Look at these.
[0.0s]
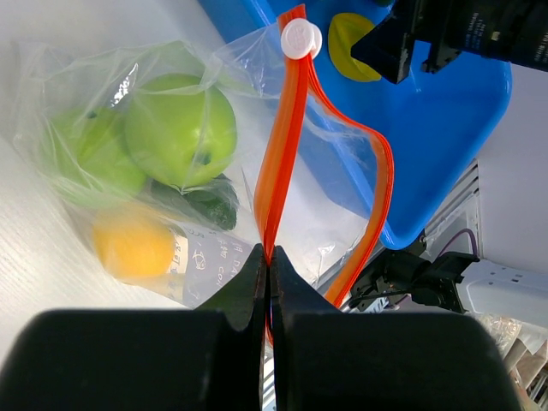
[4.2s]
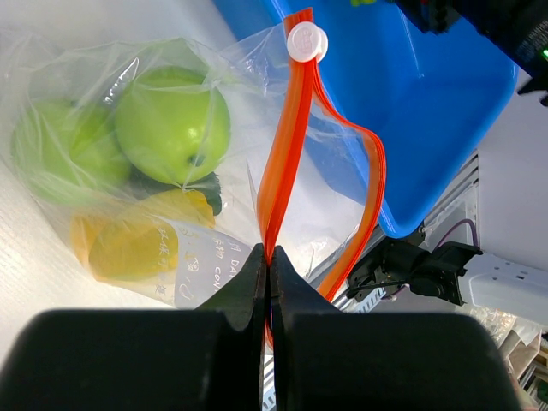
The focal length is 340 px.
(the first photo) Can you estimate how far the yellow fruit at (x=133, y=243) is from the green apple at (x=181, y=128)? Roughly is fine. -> 11 centimeters
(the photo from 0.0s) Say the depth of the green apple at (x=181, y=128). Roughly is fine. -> 26 centimeters
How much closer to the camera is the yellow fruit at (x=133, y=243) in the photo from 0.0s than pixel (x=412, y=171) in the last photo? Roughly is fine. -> 14 centimeters
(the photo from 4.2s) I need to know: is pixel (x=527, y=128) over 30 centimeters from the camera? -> yes
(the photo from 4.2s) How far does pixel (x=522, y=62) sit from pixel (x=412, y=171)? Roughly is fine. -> 18 centimeters
